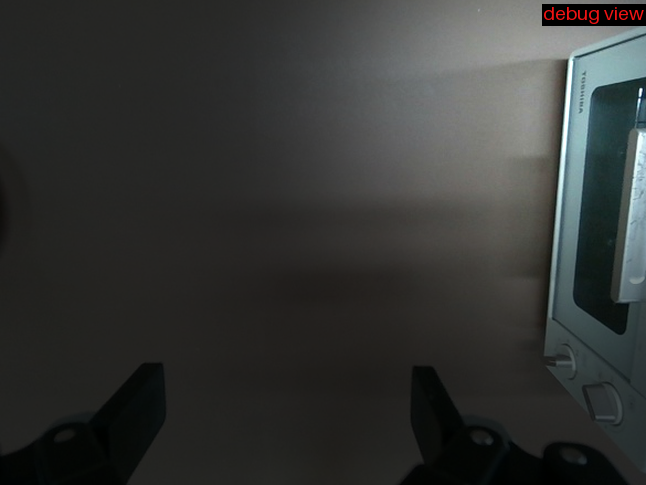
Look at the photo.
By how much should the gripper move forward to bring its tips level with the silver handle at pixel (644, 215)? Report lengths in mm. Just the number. 166
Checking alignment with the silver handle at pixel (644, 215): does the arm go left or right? right
